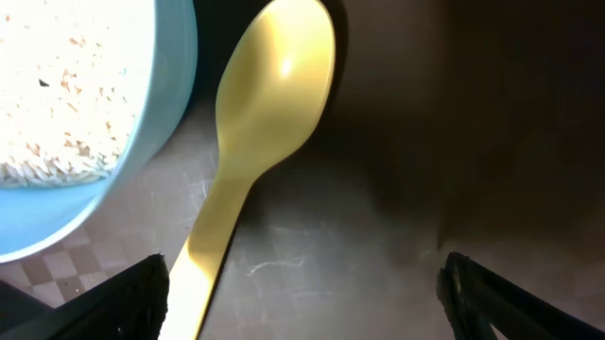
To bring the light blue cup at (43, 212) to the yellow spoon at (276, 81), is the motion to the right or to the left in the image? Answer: Right
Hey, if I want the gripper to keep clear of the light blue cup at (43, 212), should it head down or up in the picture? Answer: Down
